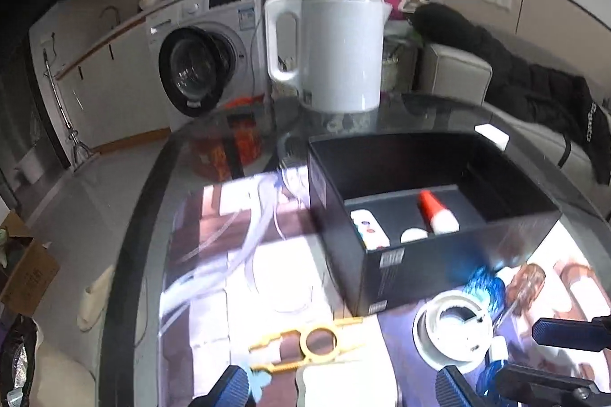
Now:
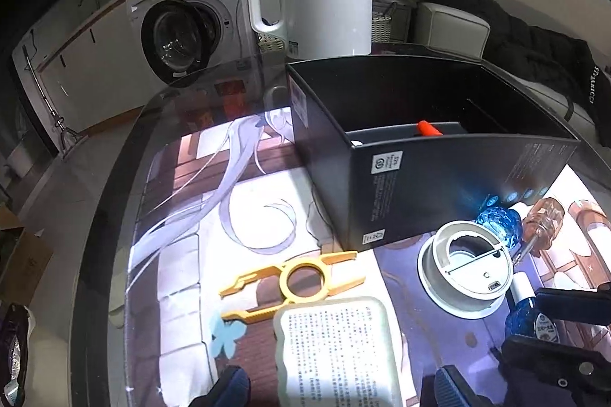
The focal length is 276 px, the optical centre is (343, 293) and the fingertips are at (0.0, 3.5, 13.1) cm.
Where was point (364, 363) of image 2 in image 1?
out of view
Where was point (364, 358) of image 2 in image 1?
[368, 405]
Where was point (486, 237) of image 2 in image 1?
[471, 306]
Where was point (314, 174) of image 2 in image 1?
[328, 243]
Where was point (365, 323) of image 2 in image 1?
[369, 377]
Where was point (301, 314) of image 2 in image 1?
[318, 370]
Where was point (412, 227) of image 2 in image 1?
[410, 296]
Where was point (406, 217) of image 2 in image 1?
[406, 289]
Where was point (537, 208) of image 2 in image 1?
[520, 273]
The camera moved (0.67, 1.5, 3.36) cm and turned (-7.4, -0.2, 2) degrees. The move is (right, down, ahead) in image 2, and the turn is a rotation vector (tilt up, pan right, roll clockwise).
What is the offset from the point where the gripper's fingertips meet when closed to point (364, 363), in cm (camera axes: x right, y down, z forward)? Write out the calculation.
Match in image 1: out of view, so can't triangulate
Depth ≈ 11.1 cm
Right of the camera = (x - centre x) · depth / focal length = (364 - 343) · 11.1 / 276 = 0.8 cm
Down from the camera = (y - centre y) · depth / focal length = (363 - 293) · 11.1 / 276 = 2.8 cm
Offset = (right, down, depth) - fingertips = (0.8, 2.8, 11.1) - (0.0, 3.5, 13.1) = (0.8, -0.7, -2.0) cm
Would the fingertips close on that exact spot? maybe
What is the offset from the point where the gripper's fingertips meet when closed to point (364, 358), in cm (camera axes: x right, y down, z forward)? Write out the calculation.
Match in image 1: (368, 405)
Lens distortion: small
Without the rotation = (368, 405) rotated by (7.4, 0.2, -2) degrees = (371, 364)
Parallax in x = 371 - 364 = 7 px, too small to triangulate
Depth ≈ 11.2 cm
Right of the camera = (x - centre x) · depth / focal length = (364 - 343) · 11.2 / 276 = 0.9 cm
Down from the camera = (y - centre y) · depth / focal length = (358 - 293) · 11.2 / 276 = 2.6 cm
Offset = (right, down, depth) - fingertips = (0.9, 2.6, 11.2) - (0.0, 3.5, 13.1) = (0.9, -0.9, -1.9) cm
Would the fingertips close on that exact spot? maybe
